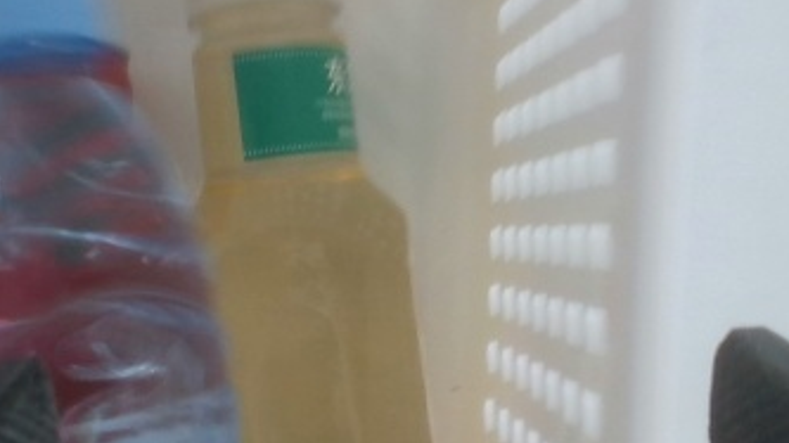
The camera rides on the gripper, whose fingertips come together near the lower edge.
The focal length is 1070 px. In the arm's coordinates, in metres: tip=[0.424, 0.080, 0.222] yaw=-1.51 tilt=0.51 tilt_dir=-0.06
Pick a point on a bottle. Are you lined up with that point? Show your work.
Bottle: at (302, 226)
Going straight down, the gripper lands at: (347, 364)
Offset right in the image ≈ -0.010 m
Offset up in the image ≈ 0.033 m
Image right, in the arm's axes = (cos(yaw), sin(yaw)) = (cos(-1.51), sin(-1.51)) = (0.061, -0.998)
Image up, in the arm's axes = (-sin(yaw), cos(yaw)) = (0.998, 0.061)
Move = offset right * image right + offset up * image up = -0.010 * (0.061, -0.998) + 0.033 * (0.998, 0.061) = (0.032, 0.012) m
Goal = tip + move = (0.424, 0.080) + (0.032, 0.012) = (0.456, 0.092) m
Distance to move = sqrt(0.032^2 + 0.012^2) = 0.034 m
Lined up (within 0.02 m)? 0.034 >= 0.02, so no
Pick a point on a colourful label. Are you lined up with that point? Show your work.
Colourful label: at (292, 79)
Going straight down, the gripper lands at: (347, 364)
Offset right in the image ≈ -0.011 m
Offset up in the image ≈ 0.069 m
Image right, in the arm's axes = (cos(yaw), sin(yaw)) = (cos(-1.51), sin(-1.51)) = (0.061, -0.998)
Image up, in the arm's axes = (-sin(yaw), cos(yaw)) = (0.998, 0.061)
Move = offset right * image right + offset up * image up = -0.011 * (0.061, -0.998) + 0.069 * (0.998, 0.061) = (0.068, 0.015) m
Goal = tip + move = (0.424, 0.080) + (0.068, 0.015) = (0.492, 0.095) m
Distance to move = sqrt(0.068^2 + 0.015^2) = 0.070 m
Lined up (within 0.02 m)? 0.070 >= 0.02, so no
